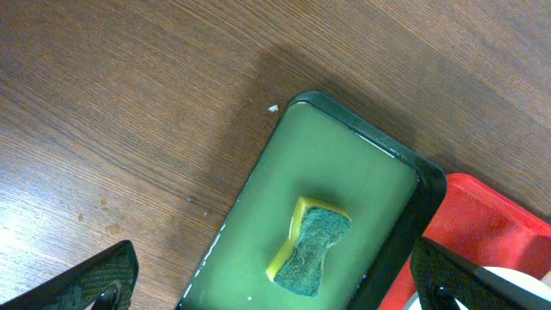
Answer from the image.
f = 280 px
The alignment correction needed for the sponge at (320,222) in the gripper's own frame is 45 mm to the right and 111 mm down.
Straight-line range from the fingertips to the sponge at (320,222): 192 mm.
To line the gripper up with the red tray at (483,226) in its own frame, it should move 257 mm to the right and 158 mm down.
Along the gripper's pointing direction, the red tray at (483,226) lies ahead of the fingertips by 199 mm.
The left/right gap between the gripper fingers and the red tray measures 257 mm to the right.
